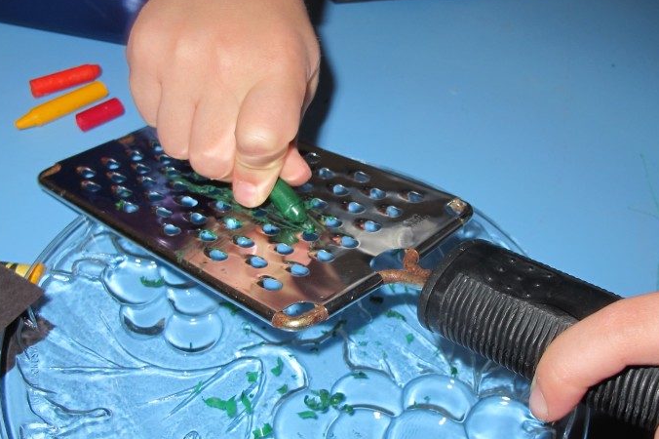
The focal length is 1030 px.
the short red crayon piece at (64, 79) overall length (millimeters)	36
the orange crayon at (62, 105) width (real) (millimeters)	9
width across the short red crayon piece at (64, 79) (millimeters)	8
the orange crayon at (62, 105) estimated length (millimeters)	45
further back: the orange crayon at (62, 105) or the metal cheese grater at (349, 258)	orange crayon
